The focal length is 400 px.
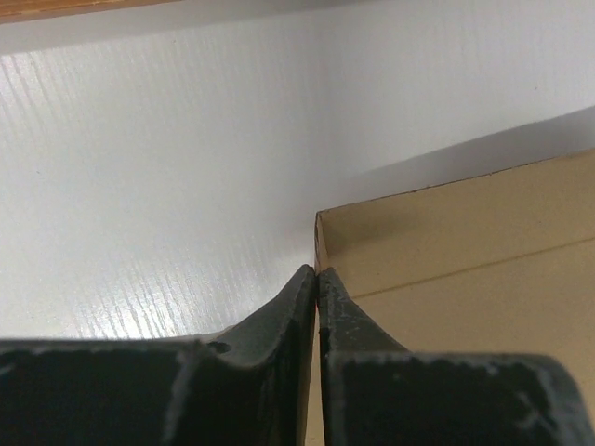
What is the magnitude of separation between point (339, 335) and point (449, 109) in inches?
5.02

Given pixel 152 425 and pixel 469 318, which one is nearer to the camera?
pixel 152 425

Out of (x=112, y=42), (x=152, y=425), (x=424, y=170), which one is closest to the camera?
(x=152, y=425)

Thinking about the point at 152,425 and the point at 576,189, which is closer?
the point at 152,425

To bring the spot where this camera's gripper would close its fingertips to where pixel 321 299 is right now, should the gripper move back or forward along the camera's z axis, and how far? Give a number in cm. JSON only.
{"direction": "back", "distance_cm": 3.5}

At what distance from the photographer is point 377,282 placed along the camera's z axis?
0.178 metres

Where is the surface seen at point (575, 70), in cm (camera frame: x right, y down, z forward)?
(12.7, -7.0, 17.0)

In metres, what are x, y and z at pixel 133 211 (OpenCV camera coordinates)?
(-0.066, -0.005, 0.168)

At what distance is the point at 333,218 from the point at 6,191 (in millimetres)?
126

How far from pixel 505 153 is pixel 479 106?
0.085 ft

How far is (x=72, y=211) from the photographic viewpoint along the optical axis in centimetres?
16.6

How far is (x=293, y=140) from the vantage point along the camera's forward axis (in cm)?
16.7

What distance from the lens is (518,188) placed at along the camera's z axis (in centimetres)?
16.7

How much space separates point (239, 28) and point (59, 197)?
0.096 meters

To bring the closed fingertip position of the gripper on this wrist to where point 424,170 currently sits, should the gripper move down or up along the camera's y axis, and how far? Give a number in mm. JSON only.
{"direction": "up", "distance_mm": 42}

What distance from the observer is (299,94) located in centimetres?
16.2

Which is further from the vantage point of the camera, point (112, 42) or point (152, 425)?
point (112, 42)

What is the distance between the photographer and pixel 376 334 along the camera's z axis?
0.272 feet

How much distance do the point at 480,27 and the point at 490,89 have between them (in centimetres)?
2.6

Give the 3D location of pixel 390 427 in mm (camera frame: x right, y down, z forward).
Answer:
(7, 15, 30)

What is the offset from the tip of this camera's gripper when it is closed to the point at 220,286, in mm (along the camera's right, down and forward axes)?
(-41, 10, 31)

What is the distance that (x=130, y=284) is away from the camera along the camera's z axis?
176 mm

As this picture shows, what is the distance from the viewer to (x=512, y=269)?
0.590 feet

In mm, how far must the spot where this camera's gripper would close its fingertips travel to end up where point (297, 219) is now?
34

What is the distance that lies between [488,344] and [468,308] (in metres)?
0.025

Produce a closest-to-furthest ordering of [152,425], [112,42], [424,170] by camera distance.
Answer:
[152,425]
[112,42]
[424,170]

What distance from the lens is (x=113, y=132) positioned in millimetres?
160
